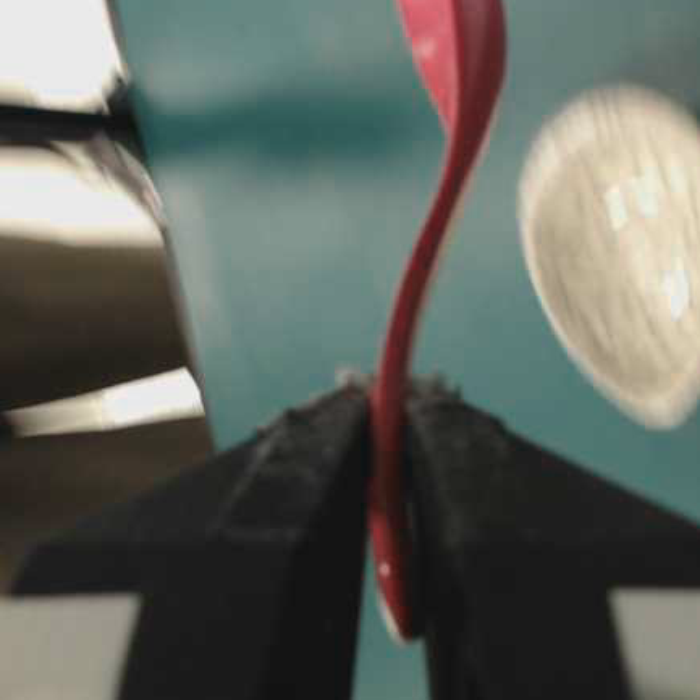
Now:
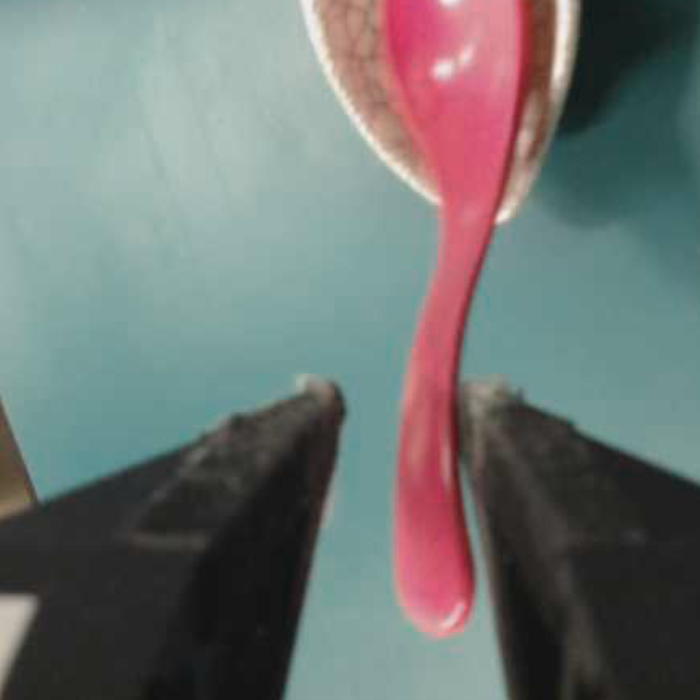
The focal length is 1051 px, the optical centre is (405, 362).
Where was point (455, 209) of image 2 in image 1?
moved
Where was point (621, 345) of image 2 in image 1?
out of view
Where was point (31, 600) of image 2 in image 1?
on the gripper
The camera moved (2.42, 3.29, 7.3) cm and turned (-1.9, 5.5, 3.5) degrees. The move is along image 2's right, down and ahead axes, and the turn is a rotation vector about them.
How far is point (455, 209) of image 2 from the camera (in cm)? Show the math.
Match in image 1: it moved, so can't triangulate
Depth ~ 18.9 cm
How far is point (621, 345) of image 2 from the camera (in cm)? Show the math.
Match in image 1: out of view, so can't triangulate
Depth ~ 22.9 cm
